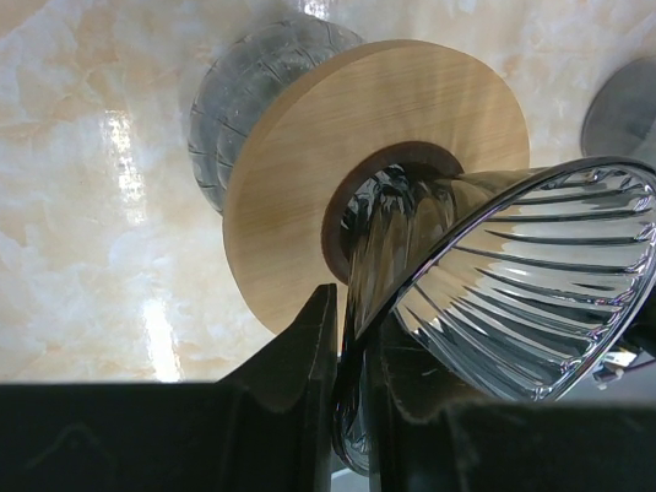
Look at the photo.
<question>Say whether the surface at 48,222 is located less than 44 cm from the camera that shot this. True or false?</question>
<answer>True.</answer>
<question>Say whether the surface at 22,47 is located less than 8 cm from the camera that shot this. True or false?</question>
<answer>False.</answer>
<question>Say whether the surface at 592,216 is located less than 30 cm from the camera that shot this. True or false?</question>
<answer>True.</answer>
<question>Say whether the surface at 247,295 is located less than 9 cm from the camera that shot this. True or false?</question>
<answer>False.</answer>
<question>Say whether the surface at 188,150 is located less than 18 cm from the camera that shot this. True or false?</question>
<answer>False.</answer>
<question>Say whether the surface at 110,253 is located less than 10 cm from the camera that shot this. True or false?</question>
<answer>False.</answer>
